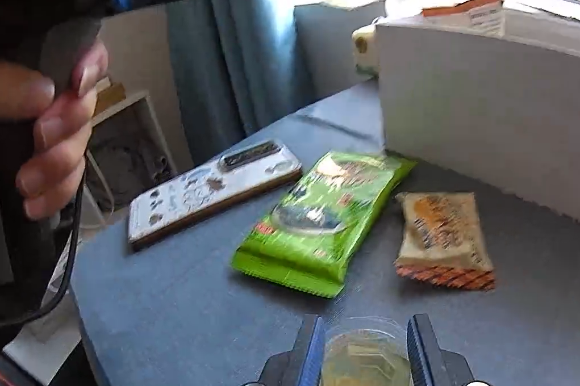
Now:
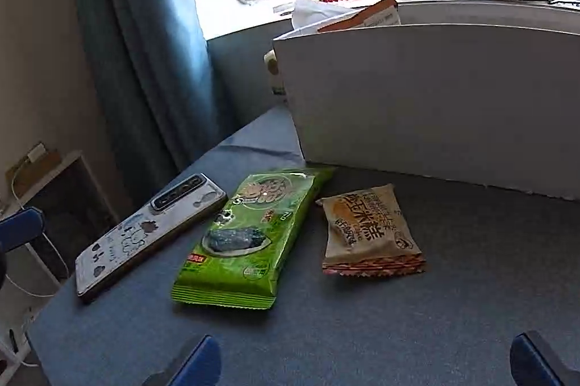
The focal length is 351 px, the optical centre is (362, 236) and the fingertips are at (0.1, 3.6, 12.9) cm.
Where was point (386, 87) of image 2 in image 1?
[482, 93]
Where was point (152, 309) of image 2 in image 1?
[208, 271]
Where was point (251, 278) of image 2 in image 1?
[321, 261]
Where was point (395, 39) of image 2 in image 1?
[497, 50]
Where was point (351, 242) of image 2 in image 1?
[428, 246]
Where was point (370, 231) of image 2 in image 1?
[448, 238]
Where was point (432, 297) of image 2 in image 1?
[496, 318]
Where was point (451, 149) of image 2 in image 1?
[534, 170]
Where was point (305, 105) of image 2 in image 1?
[396, 94]
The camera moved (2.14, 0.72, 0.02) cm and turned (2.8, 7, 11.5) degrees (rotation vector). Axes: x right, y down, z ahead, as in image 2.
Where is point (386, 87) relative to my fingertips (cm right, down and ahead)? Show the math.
In image 1: (482, 93)
Lens distortion: too large to triangulate
Depth ~ 23.3 cm
Right of the camera ~ 1.7 cm
Down from the camera ~ -10.6 cm
From the fingertips = (right, down, depth) - fingertips = (1.7, -10.6, 23.3) - (0.1, 3.6, 12.9) = (1.6, -14.2, 10.4) cm
Between the fingers? no
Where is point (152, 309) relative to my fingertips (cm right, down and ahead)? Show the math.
In image 1: (208, 271)
Lens distortion: too large to triangulate
Depth ~ 20.7 cm
Right of the camera ~ -14.5 cm
Down from the camera ~ 5.1 cm
From the fingertips = (right, down, depth) - fingertips = (-14.5, 5.1, 20.7) - (0.1, 3.6, 12.9) = (-14.6, 1.5, 7.8) cm
Between the fingers? no
